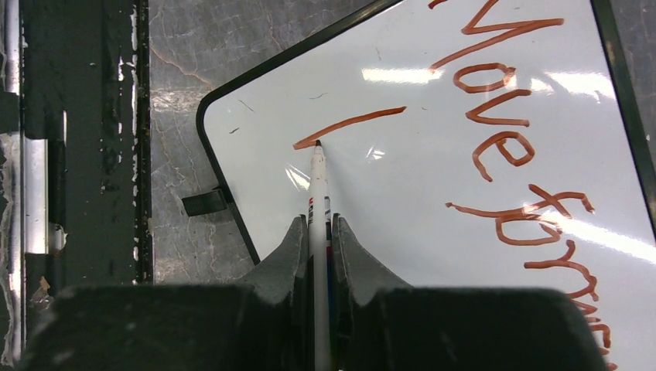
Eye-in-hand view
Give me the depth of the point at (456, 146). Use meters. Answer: 0.164 meters
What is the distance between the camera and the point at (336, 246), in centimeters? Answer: 10.3 centimeters
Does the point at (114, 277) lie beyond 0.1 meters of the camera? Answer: Yep
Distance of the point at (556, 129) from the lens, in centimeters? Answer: 14.9 centimeters
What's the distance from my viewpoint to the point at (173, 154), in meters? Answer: 0.228 meters
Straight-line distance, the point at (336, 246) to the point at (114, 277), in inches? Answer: 7.2 inches
